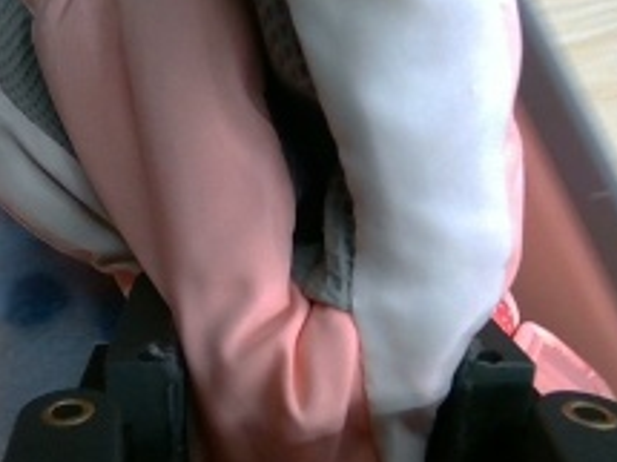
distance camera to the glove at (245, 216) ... 2.9 in
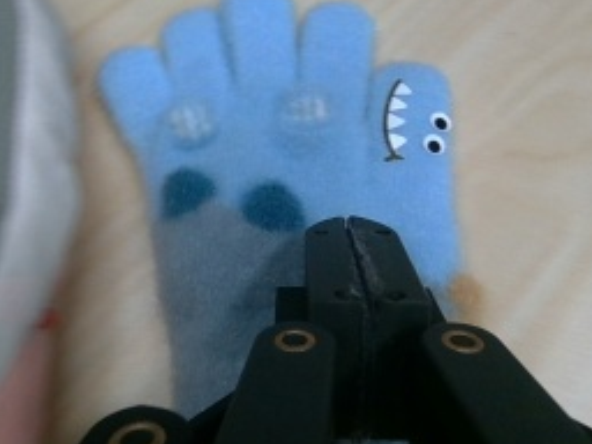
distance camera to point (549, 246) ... 4.7 in
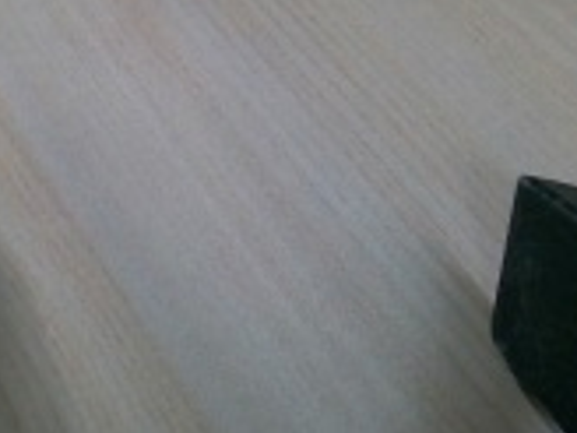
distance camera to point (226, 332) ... 4.1 in
